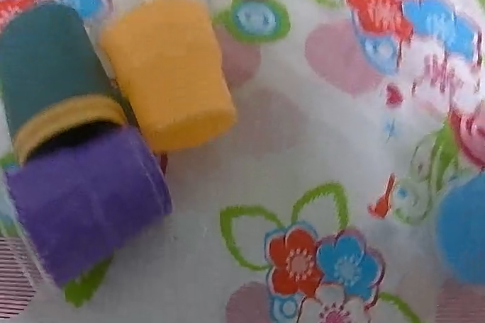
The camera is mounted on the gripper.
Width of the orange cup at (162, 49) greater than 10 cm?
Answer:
No.
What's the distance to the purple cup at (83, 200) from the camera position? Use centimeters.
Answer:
~18.9 cm.
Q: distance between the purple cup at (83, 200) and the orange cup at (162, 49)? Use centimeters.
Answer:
~8.8 cm.
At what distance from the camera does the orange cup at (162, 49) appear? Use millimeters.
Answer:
~214 mm.
